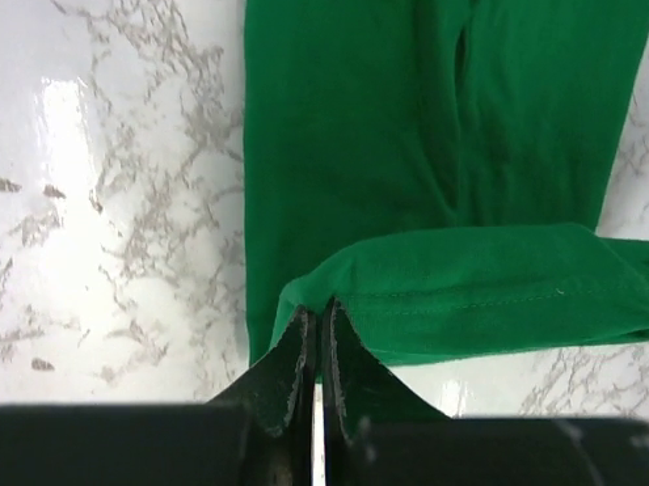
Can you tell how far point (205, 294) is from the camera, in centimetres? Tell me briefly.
The camera is separated from point (205, 294) by 26.3 cm.
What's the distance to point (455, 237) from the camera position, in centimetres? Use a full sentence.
As far as I can tell, point (455, 237) is 17.6 cm from the camera.
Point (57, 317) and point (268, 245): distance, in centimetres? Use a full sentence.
Measured in 3D, the distance from point (57, 317) to point (268, 245) is 10.8 cm.
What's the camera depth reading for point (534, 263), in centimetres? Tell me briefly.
The image puts point (534, 263) at a depth of 17.1 cm.
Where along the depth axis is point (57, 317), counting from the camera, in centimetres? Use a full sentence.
As far as I can tell, point (57, 317) is 24.8 cm from the camera.
